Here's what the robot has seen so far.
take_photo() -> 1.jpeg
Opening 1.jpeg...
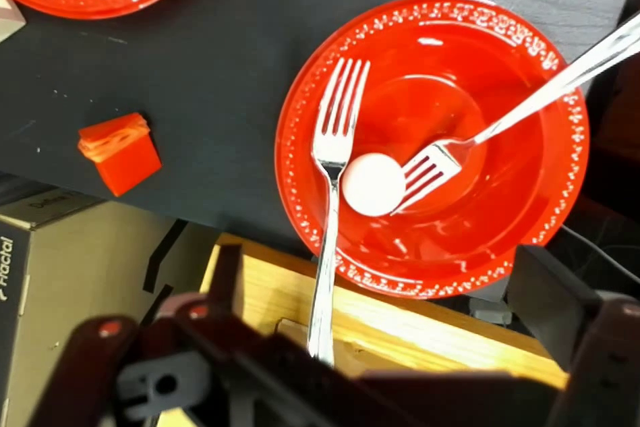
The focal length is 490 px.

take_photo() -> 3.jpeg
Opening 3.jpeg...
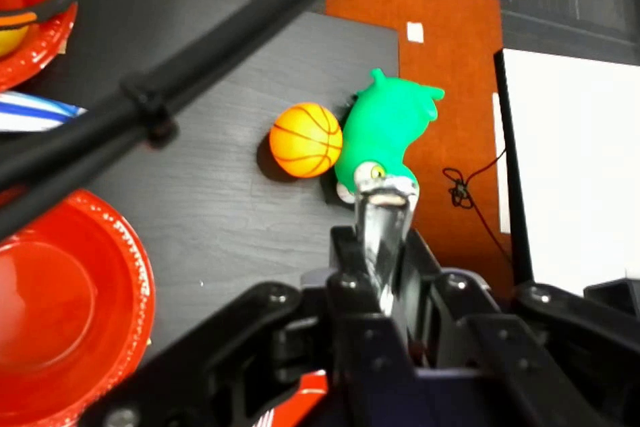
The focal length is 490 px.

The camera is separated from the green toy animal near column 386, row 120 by 0.439 m.
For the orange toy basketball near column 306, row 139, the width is 0.063 m.
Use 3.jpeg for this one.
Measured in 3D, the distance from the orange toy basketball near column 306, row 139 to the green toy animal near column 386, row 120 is 0.083 m.
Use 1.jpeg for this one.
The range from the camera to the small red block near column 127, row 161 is 0.319 m.
